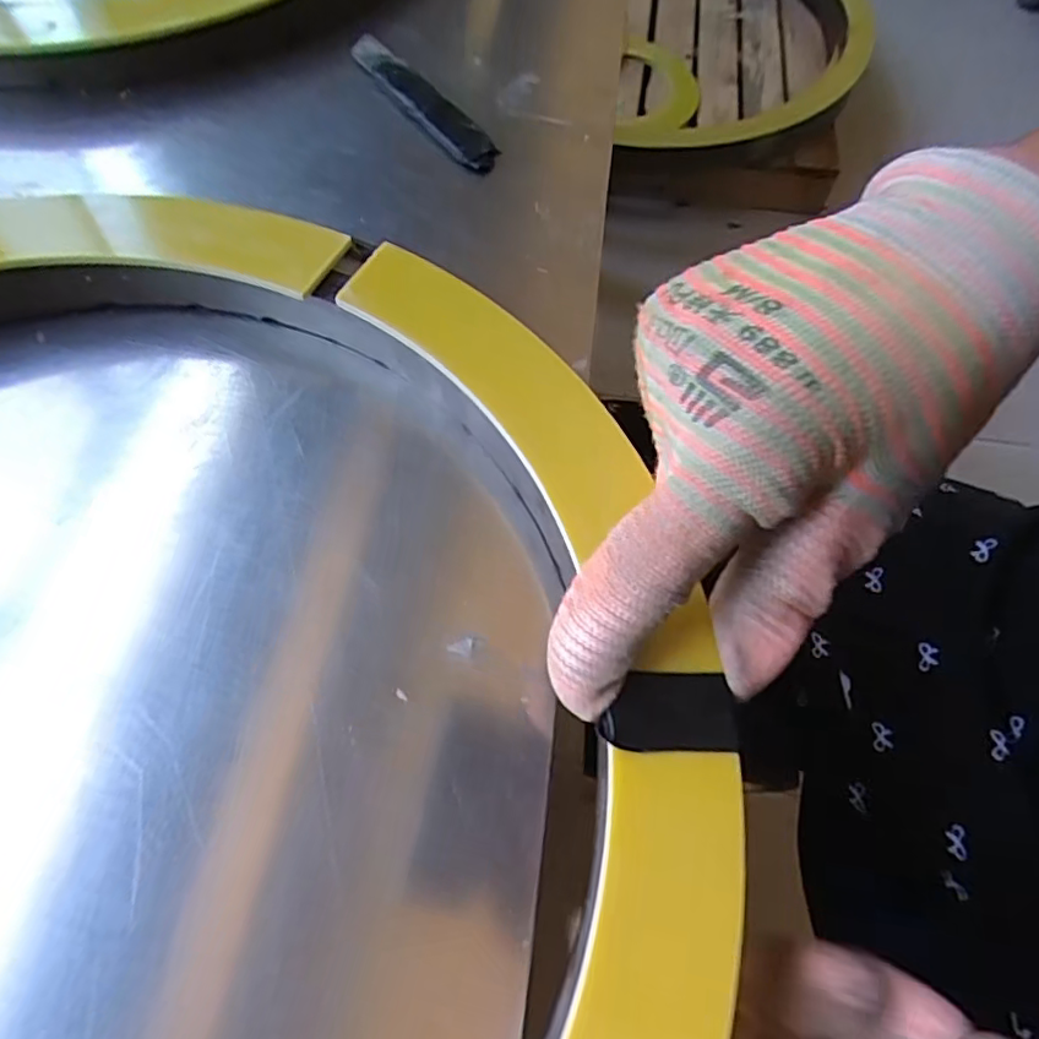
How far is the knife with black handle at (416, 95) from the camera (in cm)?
30.3
